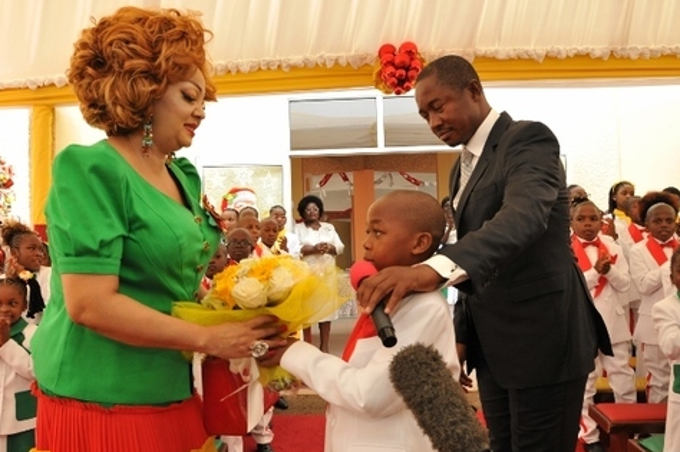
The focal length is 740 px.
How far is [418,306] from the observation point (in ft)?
6.25

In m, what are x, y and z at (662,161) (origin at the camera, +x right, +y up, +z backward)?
(4.27, 0.85, -10.13)

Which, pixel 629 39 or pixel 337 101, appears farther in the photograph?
pixel 337 101

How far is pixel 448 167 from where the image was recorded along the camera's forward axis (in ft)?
40.7

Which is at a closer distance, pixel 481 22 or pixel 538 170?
pixel 538 170

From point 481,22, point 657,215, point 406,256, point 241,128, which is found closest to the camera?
point 406,256

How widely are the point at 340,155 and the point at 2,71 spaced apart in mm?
5681

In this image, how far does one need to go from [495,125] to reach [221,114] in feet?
29.7

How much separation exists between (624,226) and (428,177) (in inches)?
226

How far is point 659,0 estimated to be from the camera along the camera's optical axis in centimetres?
749

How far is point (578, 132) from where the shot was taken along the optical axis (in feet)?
36.2

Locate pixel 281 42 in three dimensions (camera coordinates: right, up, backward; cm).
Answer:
(-59, 186, -756)

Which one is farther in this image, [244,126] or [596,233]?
[244,126]

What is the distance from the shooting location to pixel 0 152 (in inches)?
346

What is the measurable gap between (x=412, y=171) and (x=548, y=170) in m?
10.1

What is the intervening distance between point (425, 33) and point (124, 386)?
21.4ft

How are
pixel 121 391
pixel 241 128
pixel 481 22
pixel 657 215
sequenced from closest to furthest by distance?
pixel 121 391, pixel 657 215, pixel 481 22, pixel 241 128

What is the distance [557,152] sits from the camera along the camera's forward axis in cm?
231

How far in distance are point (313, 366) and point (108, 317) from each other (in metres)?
0.57

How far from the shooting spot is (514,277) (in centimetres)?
232

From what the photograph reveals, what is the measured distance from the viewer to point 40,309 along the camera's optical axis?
13.8 ft

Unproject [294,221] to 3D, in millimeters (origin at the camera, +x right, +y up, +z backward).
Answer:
(-694, 64, -11349)

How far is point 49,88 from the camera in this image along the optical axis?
24.4 feet
